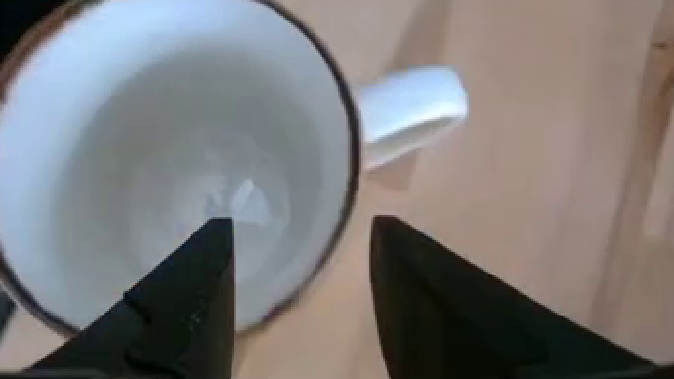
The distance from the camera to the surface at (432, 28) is 27.9 centimeters.
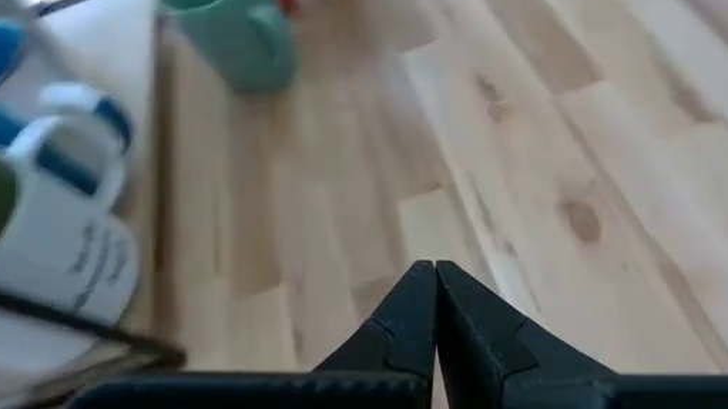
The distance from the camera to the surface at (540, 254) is 27.6 centimeters.
